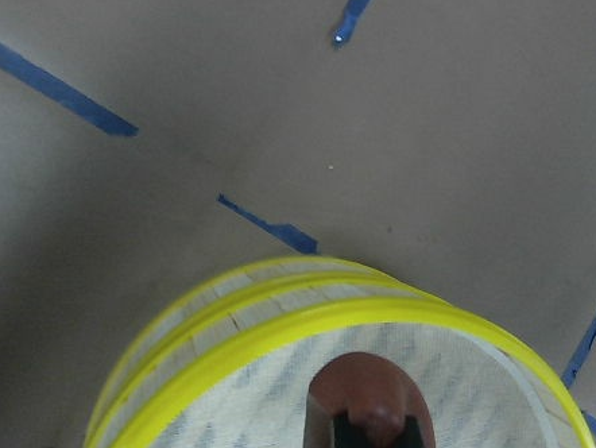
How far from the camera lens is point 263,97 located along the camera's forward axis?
33.0 cm

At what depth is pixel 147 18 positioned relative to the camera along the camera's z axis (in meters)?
0.31

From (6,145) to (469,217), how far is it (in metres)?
0.25

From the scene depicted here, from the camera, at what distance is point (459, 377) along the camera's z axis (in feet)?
0.89

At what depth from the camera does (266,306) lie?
24.8cm

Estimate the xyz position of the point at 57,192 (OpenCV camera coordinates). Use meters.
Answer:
(-0.117, -0.015, 0.311)

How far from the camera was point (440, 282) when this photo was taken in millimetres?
364

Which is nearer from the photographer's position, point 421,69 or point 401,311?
point 401,311

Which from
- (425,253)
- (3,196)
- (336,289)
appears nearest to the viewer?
(336,289)

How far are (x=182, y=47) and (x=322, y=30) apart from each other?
0.07 meters

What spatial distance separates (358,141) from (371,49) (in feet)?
0.17

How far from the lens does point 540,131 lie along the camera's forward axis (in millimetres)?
371

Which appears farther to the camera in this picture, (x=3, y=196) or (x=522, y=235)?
(x=522, y=235)

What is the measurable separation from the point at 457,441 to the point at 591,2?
271 millimetres

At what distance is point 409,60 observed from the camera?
1.140 ft

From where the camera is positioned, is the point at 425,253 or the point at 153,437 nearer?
the point at 153,437

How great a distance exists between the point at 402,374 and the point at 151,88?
21.0cm

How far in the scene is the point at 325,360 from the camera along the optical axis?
0.838 feet

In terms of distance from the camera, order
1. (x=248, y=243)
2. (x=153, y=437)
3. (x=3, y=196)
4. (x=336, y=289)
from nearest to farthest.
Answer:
(x=153, y=437) → (x=336, y=289) → (x=3, y=196) → (x=248, y=243)

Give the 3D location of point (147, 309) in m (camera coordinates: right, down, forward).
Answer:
(-0.078, 0.044, 0.326)

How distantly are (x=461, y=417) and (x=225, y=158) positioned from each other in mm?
172

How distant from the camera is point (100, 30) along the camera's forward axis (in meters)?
0.31

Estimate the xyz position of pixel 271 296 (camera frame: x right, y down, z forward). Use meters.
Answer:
(-0.011, 0.030, 0.259)
